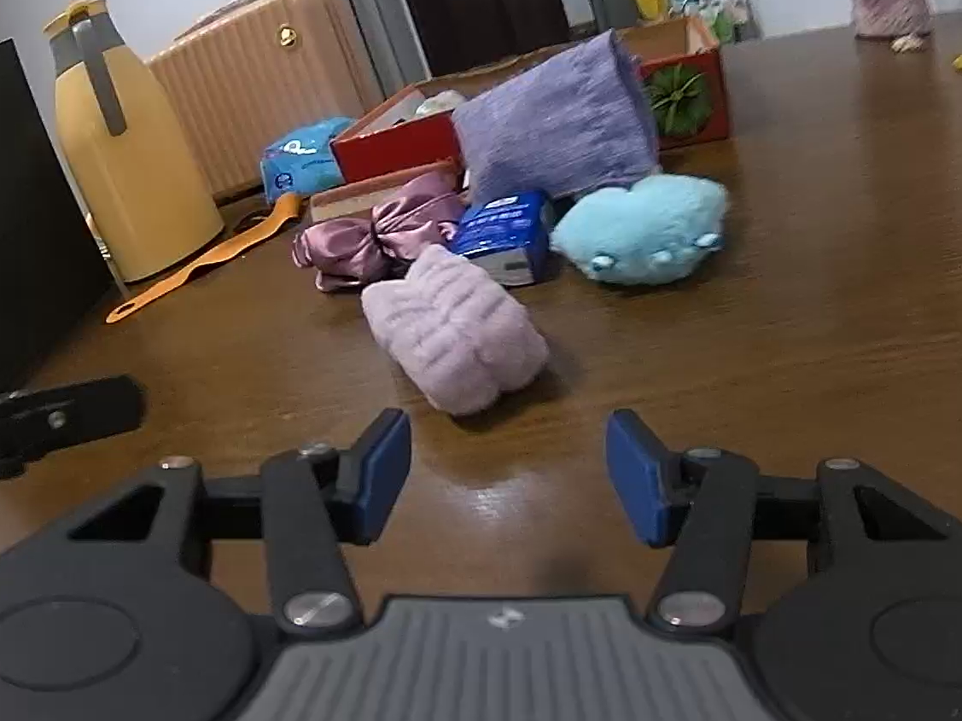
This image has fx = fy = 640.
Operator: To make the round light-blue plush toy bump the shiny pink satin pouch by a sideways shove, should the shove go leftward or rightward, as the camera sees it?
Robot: leftward
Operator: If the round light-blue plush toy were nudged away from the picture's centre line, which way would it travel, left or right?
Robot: right
